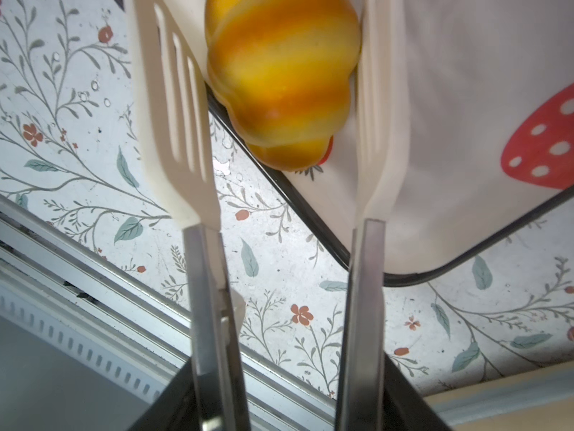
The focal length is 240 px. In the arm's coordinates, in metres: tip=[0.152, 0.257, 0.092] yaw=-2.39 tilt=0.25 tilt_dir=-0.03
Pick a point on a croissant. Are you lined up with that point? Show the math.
Croissant: at (281, 81)
Going straight down, the gripper lands at: (312, 253)
Gap right in the picture ≈ -0.008 m
Gap up in the picture ≈ 0.092 m
Picture right, in the arm's axes = (cos(yaw), sin(yaw)) = (cos(-2.39), sin(-2.39)) = (-0.731, -0.683)
Picture up, in the arm's axes = (-sin(yaw), cos(yaw)) = (0.683, -0.731)
Move = gap right × picture right + gap up × picture up = -0.008 × (-0.731, -0.683) + 0.092 × (0.683, -0.731) = (0.069, -0.062) m
New position = tip + move = (0.152, 0.257) + (0.069, -0.062) = (0.221, 0.195) m
Length of the move = √(0.069² + (-0.062)²) = 0.093 m
Lined up (within 0.02 m)? 0.093 ≥ 0.02, so no
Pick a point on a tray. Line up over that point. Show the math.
Tray: at (451, 130)
Going straight down, the gripper lands at: (312, 253)
Gap right in the picture ≈ 0.074 m
Gap up in the picture ≈ 0.077 m
Picture right, in the arm's axes = (cos(yaw), sin(yaw)) = (cos(-2.39), sin(-2.39)) = (-0.731, -0.683)
Picture up, in the arm's axes = (-sin(yaw), cos(yaw)) = (0.683, -0.731)
Move = gap right × picture right + gap up × picture up = 0.074 × (-0.731, -0.683) + 0.077 × (0.683, -0.731) = (-0.002, -0.107) m
New position = tip + move = (0.152, 0.257) + (-0.002, -0.107) = (0.150, 0.150) m
Length of the move = √((-0.002)² + (-0.107)²) = 0.107 m
Lined up before the move (within 0.02 m)? 0.107 ≥ 0.02, so no
